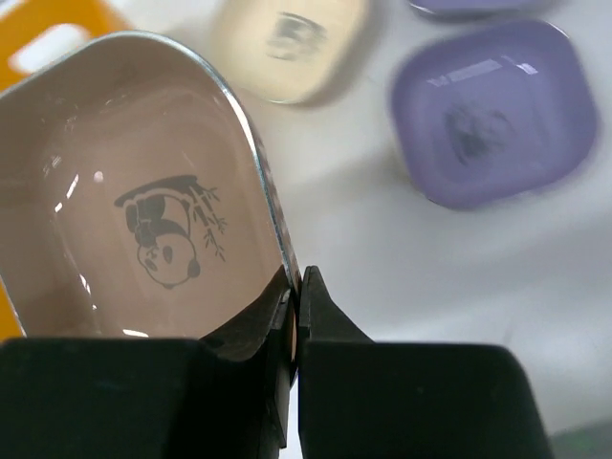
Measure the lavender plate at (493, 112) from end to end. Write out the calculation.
Physical size ~ 14.2 cm
Endpoints: (469, 34), (517, 193)
Size in pixels = sqrt((517 - 469)**2 + (193 - 34)**2) = 166 px
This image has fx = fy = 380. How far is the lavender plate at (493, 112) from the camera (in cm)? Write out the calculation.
Depth = focal length * physical size / size in pixels = 380 * 14.2 / 166 = 32.5 cm
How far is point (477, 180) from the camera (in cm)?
31.8
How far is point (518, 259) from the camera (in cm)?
30.4
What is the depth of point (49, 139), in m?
0.178
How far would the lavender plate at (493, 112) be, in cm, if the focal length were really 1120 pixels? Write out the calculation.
Depth = focal length * physical size / size in pixels = 1120 * 14.2 / 166 = 95.8 cm
